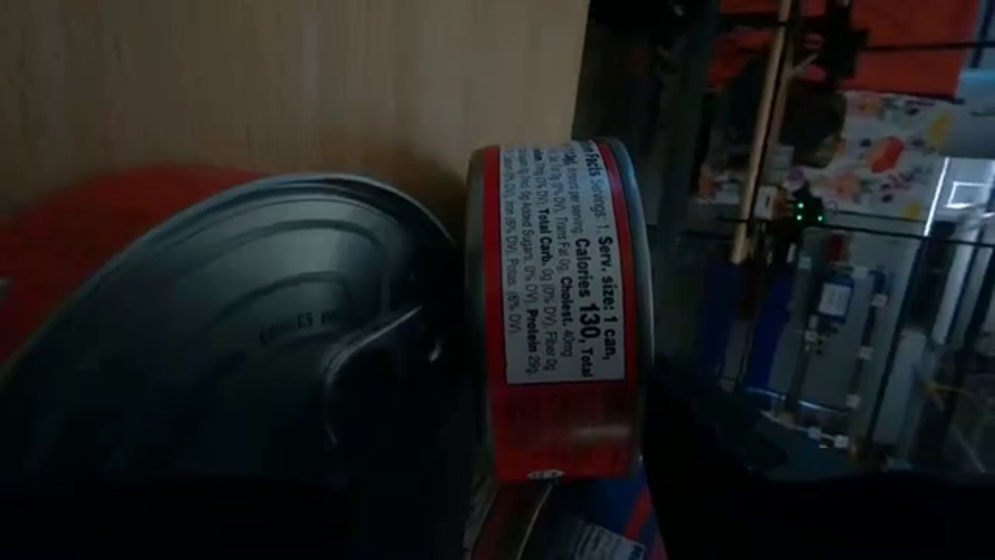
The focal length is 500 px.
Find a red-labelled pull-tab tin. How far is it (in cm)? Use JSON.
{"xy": [557, 251], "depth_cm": 9.1}
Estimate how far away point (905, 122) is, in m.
3.20
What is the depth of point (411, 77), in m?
0.13
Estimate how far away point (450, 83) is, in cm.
14.0
